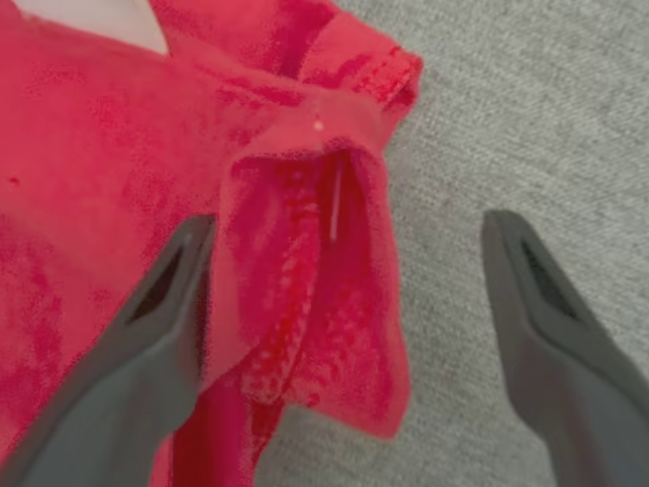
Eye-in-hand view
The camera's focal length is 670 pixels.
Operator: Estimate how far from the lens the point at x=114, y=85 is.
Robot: Approximately 0.120 m.
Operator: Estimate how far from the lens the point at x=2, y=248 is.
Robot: Approximately 0.128 m.
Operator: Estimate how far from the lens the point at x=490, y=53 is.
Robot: Approximately 0.130 m.
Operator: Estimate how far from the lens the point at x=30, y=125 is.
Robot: Approximately 0.121 m.
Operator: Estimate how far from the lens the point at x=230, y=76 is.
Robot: Approximately 0.119 m.
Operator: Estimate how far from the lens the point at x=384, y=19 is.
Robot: Approximately 0.130 m.
